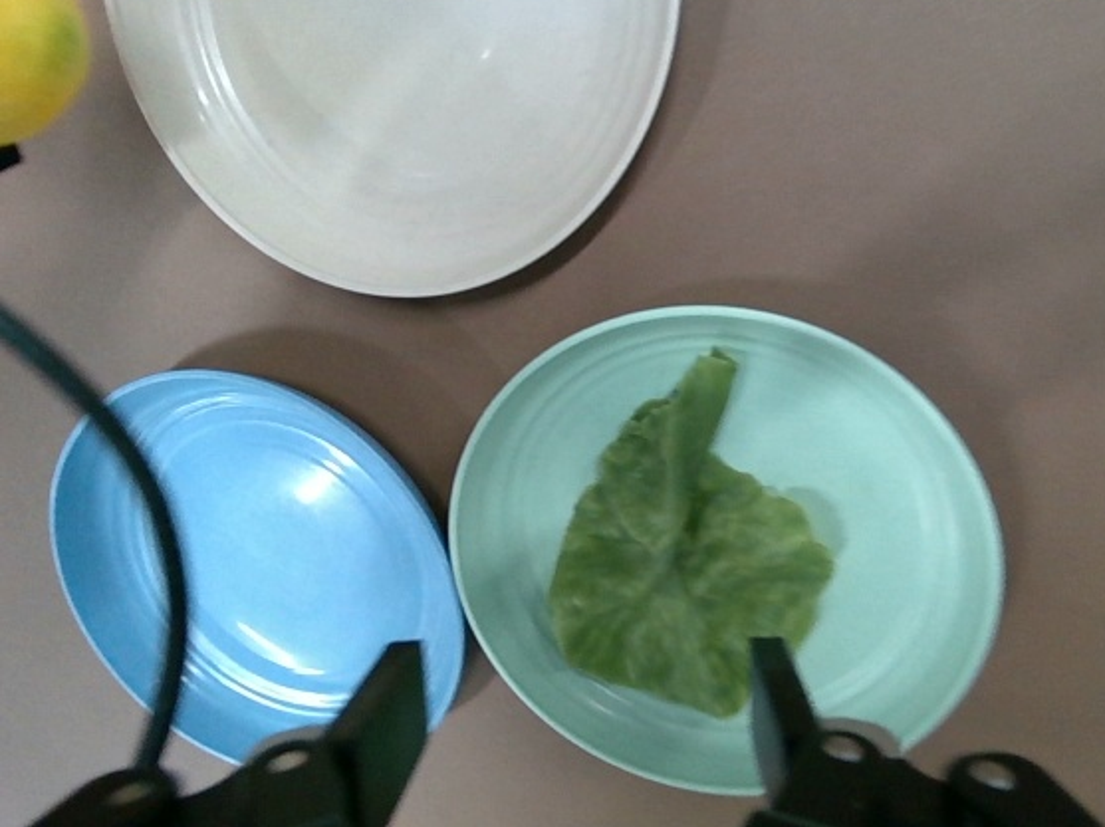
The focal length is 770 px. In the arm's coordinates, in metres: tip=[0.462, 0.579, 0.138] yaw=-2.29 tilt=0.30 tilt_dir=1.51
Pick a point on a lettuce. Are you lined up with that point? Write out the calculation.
Lettuce: at (685, 562)
Spot straight below the gripper: (684, 458)
Error right in the image: about 0.000 m
Error up in the image: about -0.043 m
Image right, in the arm's axes = (cos(yaw), sin(yaw)) = (cos(-2.29), sin(-2.29)) = (-0.659, -0.752)
Image up, in the arm's axes = (-sin(yaw), cos(yaw)) = (0.752, -0.659)
Move = error right * image right + error up * image up = 0.000 * (-0.659, -0.752) + (-0.043) * (0.752, -0.659) = (-0.032, 0.028) m
New position = tip + move = (0.462, 0.579) + (-0.032, 0.028) = (0.430, 0.607) m
Distance to move = sqrt((-0.032)^2 + 0.028^2) = 0.043 m
Lined up (within 0.02 m)? 0.043 >= 0.02, so no
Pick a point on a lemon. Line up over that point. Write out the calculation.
Lemon: at (42, 16)
Spot straight below the gripper: (684, 458)
Error right in the image: about -0.210 m
Error up in the image: about 0.149 m
Image right, in the arm's axes = (cos(yaw), sin(yaw)) = (cos(-2.29), sin(-2.29)) = (-0.659, -0.752)
Image up, in the arm's axes = (-sin(yaw), cos(yaw)) = (0.752, -0.659)
Move = error right * image right + error up * image up = -0.210 * (-0.659, -0.752) + 0.149 * (0.752, -0.659) = (0.250, 0.060) m
New position = tip + move = (0.462, 0.579) + (0.250, 0.060) = (0.712, 0.639) m
Distance to move = sqrt(0.250^2 + 0.060^2) = 0.257 m
Lined up already (within 0.02 m)? 0.257 >= 0.02, so no
